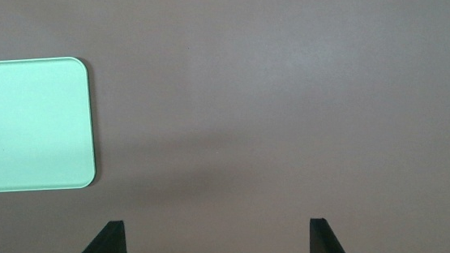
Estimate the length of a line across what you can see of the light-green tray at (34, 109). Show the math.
Physical size ≈ 26.8 cm
Opposite edges: (30, 59), (36, 189)
Apparent size = sqrt((36 - 30)^2 + (189 - 59)^2) = 130 px
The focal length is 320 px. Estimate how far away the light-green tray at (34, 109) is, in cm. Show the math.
Distance from the camera = focal length * physical size / apparent size = 320 * 26.8 / 130 = 66.0 cm
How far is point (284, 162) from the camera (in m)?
0.64
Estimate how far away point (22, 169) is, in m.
0.64
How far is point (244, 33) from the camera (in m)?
0.62
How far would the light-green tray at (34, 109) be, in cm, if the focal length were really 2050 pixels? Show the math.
Distance from the camera = focal length * physical size / apparent size = 2050 * 26.8 / 130 = 422.6 cm
